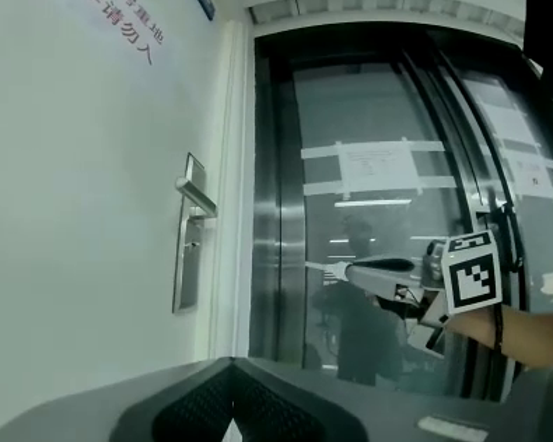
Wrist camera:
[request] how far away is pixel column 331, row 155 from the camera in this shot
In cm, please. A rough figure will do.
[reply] 91 cm.
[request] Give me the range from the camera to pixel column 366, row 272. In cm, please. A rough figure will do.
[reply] 28 cm.
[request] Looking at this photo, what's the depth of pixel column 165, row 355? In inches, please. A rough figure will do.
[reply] 11 in.
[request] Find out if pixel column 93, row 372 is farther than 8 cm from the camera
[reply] Yes.
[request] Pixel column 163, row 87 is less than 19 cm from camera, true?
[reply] No.
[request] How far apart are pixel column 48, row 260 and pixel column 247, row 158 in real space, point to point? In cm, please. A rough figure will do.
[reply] 60 cm.
